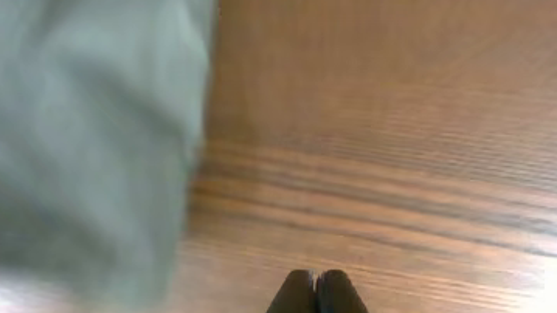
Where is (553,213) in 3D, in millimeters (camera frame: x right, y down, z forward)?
(111, 23, 198)

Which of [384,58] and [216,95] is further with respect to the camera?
[216,95]

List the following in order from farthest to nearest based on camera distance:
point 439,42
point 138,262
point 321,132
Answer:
point 138,262 > point 321,132 > point 439,42

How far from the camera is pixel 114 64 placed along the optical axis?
234 millimetres

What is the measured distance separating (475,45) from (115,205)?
0.607 feet

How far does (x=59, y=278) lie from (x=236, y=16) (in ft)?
0.574

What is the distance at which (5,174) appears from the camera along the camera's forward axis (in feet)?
0.900

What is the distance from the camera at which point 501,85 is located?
188 mm

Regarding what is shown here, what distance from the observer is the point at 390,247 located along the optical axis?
22.3cm

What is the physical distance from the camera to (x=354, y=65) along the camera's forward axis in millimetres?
203

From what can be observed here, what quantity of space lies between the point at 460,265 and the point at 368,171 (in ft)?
0.188

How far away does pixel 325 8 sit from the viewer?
199 mm

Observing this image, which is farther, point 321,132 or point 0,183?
point 0,183

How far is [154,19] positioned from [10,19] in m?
0.077

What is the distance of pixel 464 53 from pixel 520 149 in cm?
4.5

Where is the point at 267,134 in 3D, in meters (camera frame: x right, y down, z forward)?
(-0.004, -0.010, 0.223)

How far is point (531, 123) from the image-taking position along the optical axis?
0.190 m

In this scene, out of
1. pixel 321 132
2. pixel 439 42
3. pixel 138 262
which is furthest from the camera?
pixel 138 262

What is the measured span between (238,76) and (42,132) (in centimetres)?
11.0

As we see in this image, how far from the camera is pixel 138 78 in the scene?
0.233 meters

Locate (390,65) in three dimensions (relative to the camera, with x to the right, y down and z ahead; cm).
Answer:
(4.5, -3.7, 19.8)

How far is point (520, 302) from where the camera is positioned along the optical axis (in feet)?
0.702

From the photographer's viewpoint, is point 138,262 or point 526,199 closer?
point 526,199
